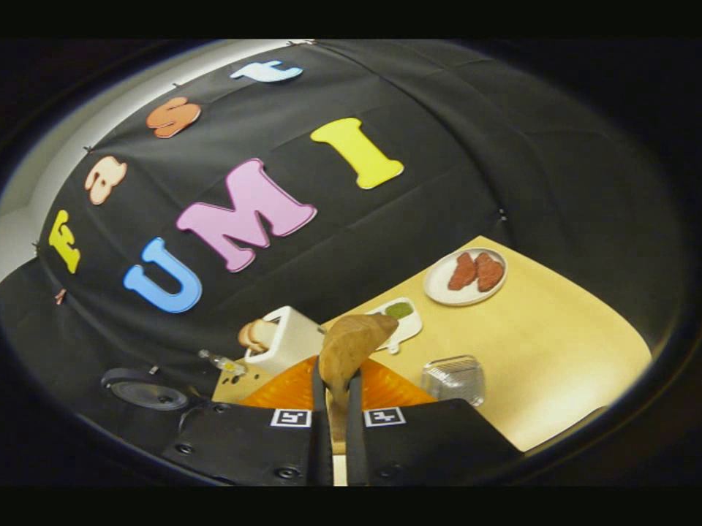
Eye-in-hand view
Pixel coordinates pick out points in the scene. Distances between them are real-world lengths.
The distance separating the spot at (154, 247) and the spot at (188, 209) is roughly 22 cm.
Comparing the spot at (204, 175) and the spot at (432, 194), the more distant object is the spot at (432, 194).
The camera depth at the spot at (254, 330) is 47 cm.
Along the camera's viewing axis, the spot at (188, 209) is 50 cm out.
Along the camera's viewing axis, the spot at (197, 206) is 51 cm out.
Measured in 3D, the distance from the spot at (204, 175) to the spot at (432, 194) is 69 cm.
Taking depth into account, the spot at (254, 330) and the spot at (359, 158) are 58 cm apart.
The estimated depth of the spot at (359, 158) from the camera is 56 cm.
